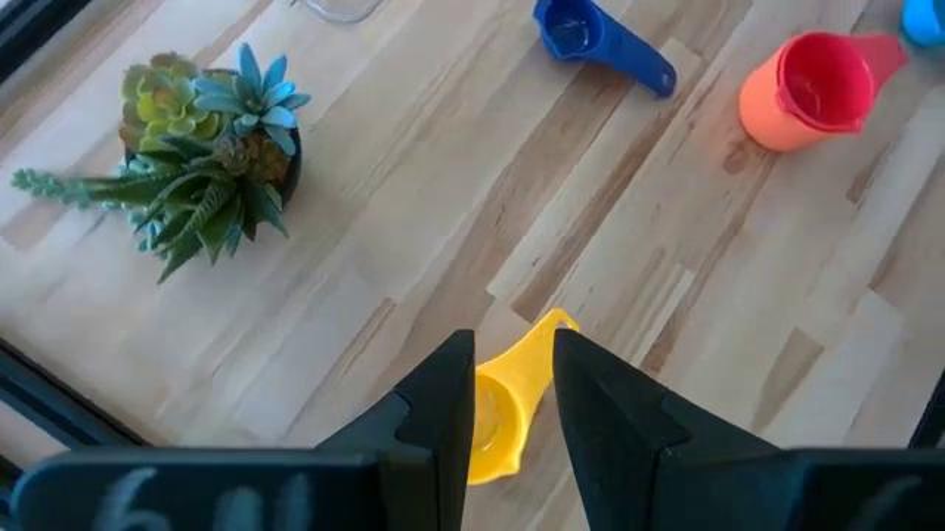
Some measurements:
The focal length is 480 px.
Measure the width of the red cup @ <820, 81> from the image. No need to be exact. Don't use digits. nine centimetres
How far back from the lens is the red cup @ <820, 81>? No need to be exact. Don't use digits. thirty-nine centimetres
